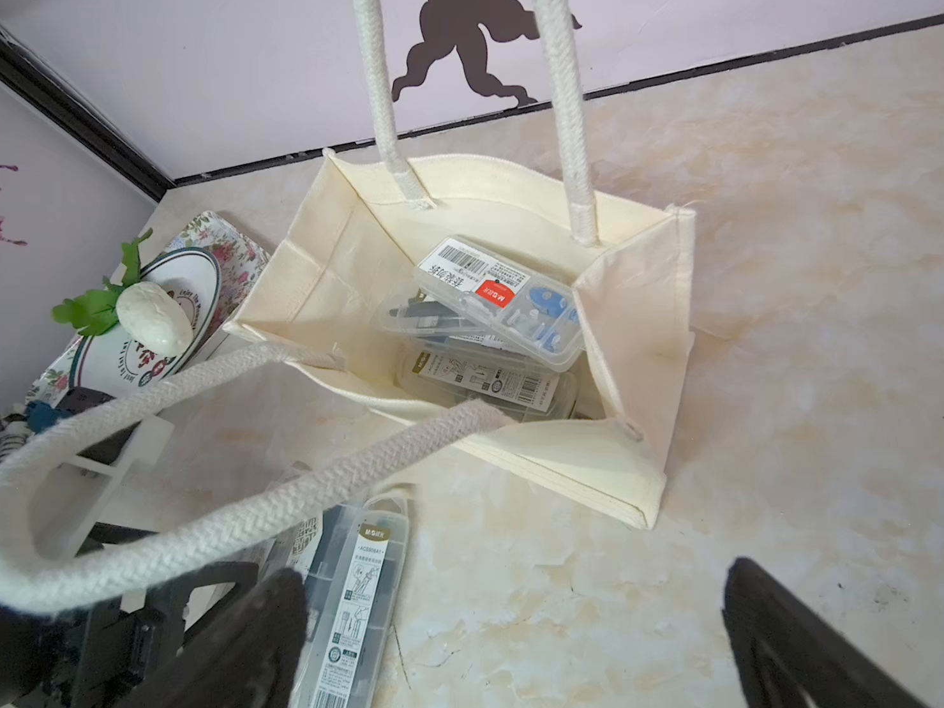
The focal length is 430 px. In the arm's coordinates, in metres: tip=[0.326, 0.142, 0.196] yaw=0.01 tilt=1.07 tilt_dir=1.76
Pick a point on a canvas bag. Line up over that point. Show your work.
Canvas bag: pixel (379, 212)
Going straight down, the gripper lands at: (621, 624)
Error right in the image ≈ -0.119 m
Error up in the image ≈ 0.220 m
Image right, in the arm's axes = (cos(yaw), sin(yaw)) = (cos(0.01), sin(0.01)) = (1.000, 0.010)
Image up, in the arm's axes = (-sin(yaw), cos(yaw)) = (-0.010, 1.000)
Move = error right × image right + error up × image up = -0.119 × (1.000, 0.010) + 0.220 × (-0.010, 1.000) = (-0.121, 0.219) m
New position = tip + move = (0.326, 0.142) + (-0.121, 0.219) = (0.205, 0.361) m
Length of the move = √((-0.121)² + 0.219²) = 0.250 m
Lined up to begin with (within 0.02 m)? 0.250 ≥ 0.02, so no
